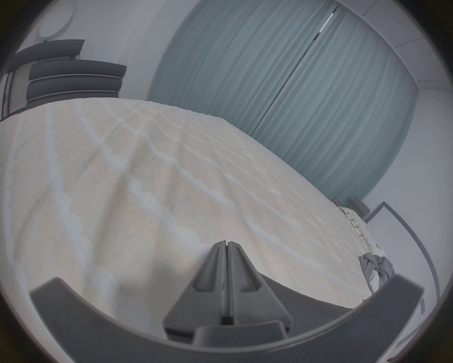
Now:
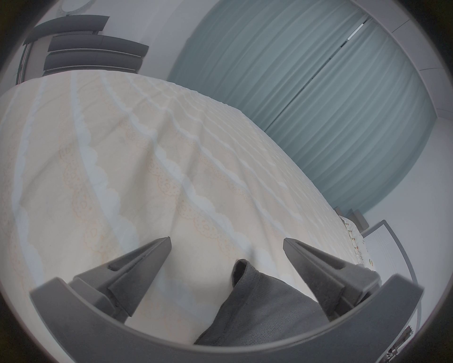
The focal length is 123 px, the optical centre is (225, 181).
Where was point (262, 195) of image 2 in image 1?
[252, 209]
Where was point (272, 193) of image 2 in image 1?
[264, 204]
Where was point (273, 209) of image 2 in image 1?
[266, 222]
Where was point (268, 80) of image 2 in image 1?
[247, 84]
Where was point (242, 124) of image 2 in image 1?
[226, 133]
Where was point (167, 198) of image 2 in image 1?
[144, 238]
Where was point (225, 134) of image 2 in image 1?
[208, 148]
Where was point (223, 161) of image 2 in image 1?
[205, 180]
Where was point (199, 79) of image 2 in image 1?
[180, 92]
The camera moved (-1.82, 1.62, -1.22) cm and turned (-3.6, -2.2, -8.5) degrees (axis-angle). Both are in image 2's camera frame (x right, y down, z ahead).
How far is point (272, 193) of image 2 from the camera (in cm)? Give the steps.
In image 1: (264, 204)
Lens distortion: small
Corrected for the turn = (264, 204) rotated by (3.6, 2.2, 8.5) degrees = (265, 202)
Parallax in y = 202 - 193 = 9 px, too small to triangulate
Depth ≈ 24.3 cm
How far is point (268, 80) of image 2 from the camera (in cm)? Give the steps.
In image 1: (247, 84)
Lens distortion: too large to triangulate
Depth ≈ 99.4 cm
